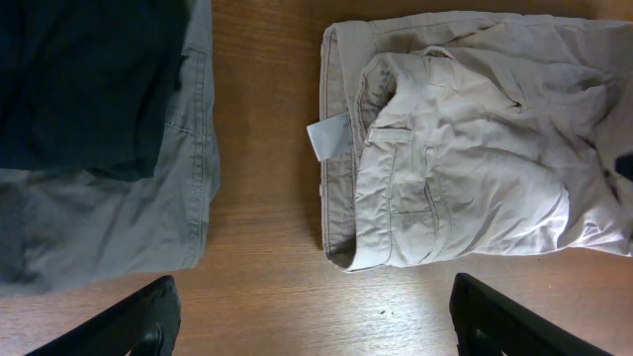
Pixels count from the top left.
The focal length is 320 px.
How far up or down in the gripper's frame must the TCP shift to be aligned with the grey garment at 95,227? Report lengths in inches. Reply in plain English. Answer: Shift 2.2 inches down.
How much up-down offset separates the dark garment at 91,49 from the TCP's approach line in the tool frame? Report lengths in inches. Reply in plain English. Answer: Go 2.3 inches up.
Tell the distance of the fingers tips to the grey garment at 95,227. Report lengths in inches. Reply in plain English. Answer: I estimate 7.7 inches.
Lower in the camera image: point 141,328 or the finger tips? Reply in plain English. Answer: In the camera image, point 141,328 appears lower than the finger tips.
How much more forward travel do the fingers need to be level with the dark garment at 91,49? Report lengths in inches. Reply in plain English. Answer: Something like 5.2 inches.
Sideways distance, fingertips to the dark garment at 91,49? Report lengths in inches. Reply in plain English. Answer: Approximately 5.2 inches to the left.
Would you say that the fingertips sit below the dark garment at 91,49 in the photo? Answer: Yes.
